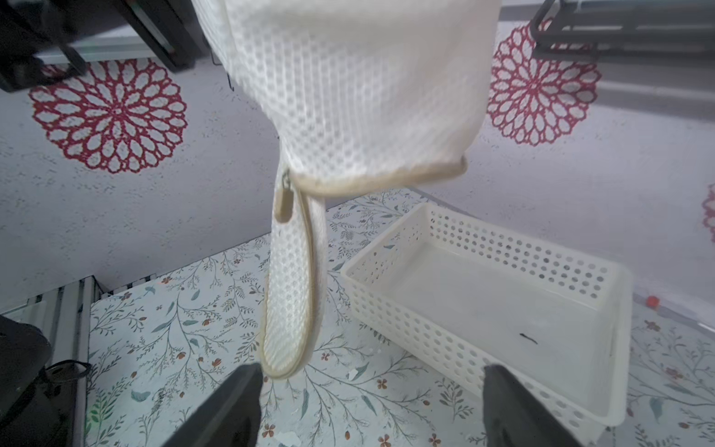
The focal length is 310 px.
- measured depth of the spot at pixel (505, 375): 9 cm
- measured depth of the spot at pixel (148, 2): 16 cm
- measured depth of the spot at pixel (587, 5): 42 cm
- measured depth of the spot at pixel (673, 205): 45 cm
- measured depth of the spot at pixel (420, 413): 37 cm
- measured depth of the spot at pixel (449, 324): 47 cm
